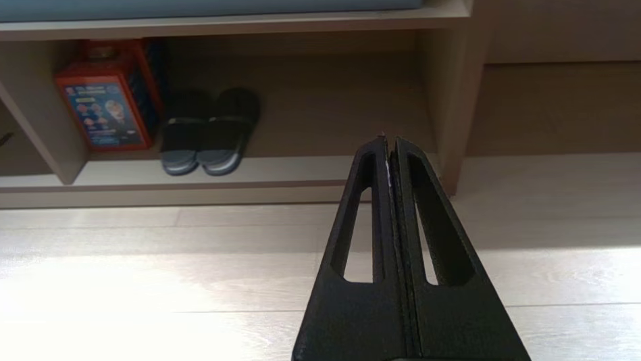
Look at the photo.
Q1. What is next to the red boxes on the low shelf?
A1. A pair of dark slippers is next to them.

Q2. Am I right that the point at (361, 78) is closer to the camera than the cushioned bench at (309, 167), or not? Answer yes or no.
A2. no

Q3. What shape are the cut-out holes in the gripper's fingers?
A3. They are long and narrow, tapering towards the fingertips.

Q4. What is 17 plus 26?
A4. 17 plus 26 is 43.

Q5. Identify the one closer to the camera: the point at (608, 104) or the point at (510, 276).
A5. point at (510, 276)

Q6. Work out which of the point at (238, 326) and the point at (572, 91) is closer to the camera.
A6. point at (238, 326)

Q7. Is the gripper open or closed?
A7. The gripper is closed, with its two fingers together.

